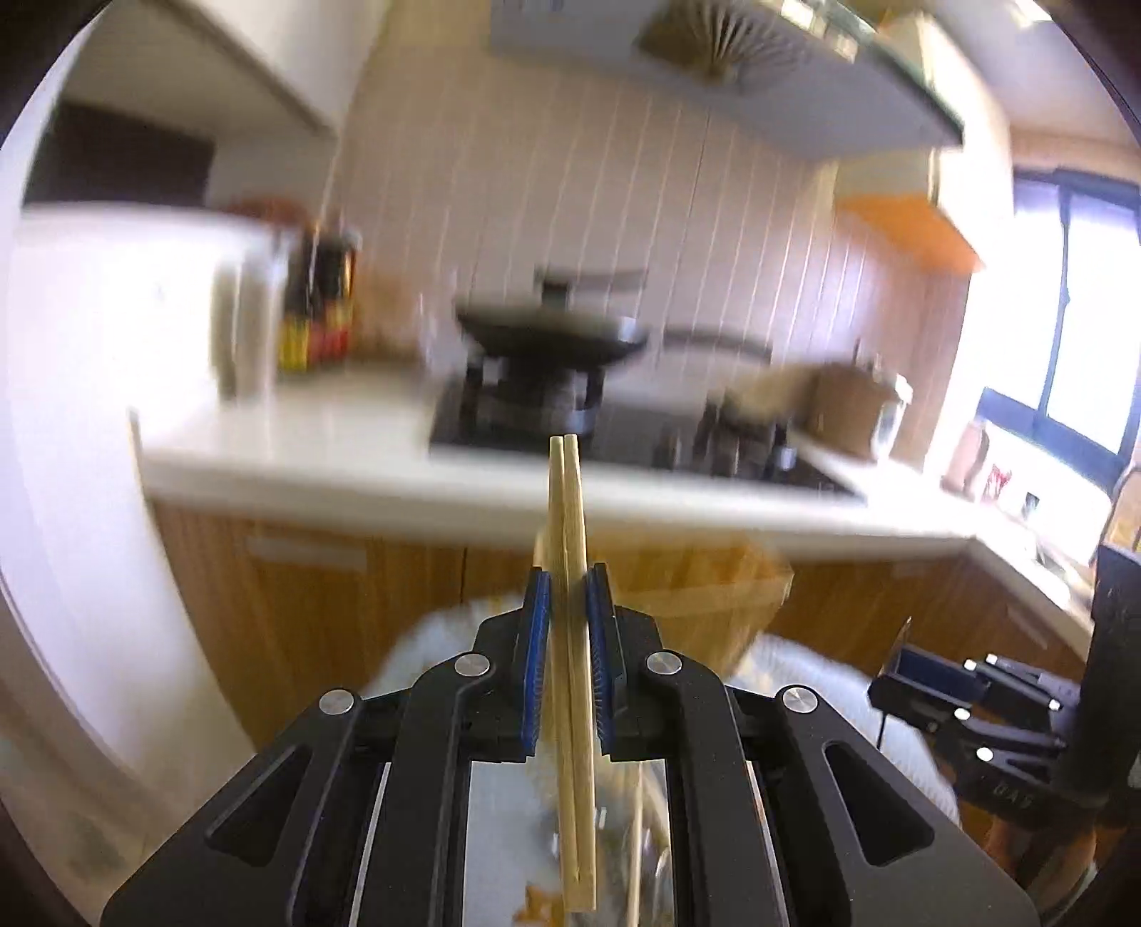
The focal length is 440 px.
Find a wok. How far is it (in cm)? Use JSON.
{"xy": [540, 336], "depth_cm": 55.1}
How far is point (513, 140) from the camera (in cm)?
73.3
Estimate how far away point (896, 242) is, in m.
0.95
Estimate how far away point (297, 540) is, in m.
0.39
